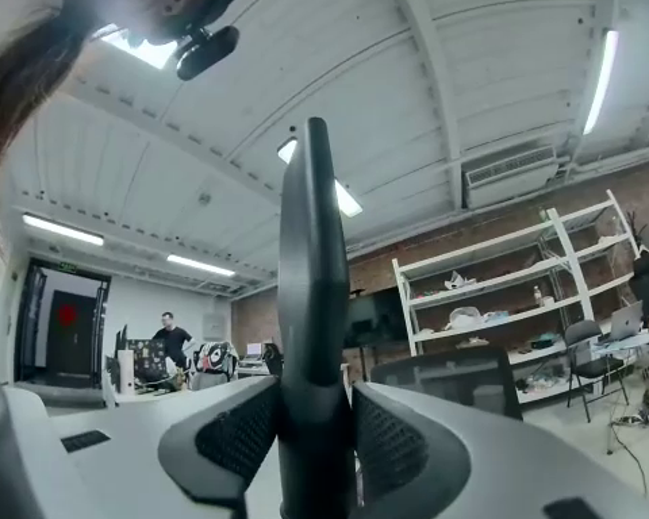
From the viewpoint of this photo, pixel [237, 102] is 1.49 metres away.
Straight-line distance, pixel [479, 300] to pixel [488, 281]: 0.64 metres.
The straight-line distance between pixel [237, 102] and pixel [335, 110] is 0.88 metres.
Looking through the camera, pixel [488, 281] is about 1.97 metres away.
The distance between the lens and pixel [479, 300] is 2.44 metres.
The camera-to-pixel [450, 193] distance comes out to 2.97 metres.
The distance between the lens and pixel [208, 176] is 2.17 metres.
